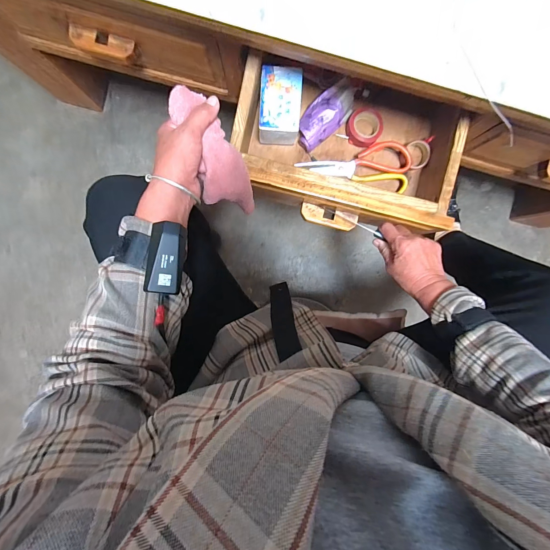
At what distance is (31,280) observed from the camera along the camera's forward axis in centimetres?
82.5

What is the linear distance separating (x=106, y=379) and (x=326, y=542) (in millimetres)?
206

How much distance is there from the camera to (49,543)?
0.370 ft

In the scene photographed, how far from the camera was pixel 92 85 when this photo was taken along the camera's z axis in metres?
0.788

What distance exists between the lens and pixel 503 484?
11.6cm

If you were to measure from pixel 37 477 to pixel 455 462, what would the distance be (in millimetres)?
221

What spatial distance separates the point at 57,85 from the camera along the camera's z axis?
2.351 feet

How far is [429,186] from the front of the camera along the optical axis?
50.9cm

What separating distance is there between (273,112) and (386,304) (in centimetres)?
63.7

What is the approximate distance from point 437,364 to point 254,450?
0.396m

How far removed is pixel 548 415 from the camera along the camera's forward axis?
0.872 ft

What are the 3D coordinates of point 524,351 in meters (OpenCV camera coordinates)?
(0.277, 0.085, 0.310)

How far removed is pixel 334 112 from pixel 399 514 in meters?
0.539

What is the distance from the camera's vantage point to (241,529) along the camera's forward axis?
102mm

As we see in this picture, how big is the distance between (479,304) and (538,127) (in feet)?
0.895

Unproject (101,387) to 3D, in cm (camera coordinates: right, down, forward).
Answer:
(-14.2, 9.3, 24.2)

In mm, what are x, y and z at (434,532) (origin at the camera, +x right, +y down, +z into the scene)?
(80, 130, 142)

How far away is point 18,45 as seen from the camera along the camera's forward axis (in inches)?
23.32

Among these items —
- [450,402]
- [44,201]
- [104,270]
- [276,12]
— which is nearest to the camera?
[450,402]

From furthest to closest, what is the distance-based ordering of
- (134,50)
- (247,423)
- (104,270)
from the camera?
1. (134,50)
2. (104,270)
3. (247,423)

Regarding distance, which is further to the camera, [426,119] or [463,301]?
[426,119]

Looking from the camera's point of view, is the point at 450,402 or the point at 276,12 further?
the point at 276,12
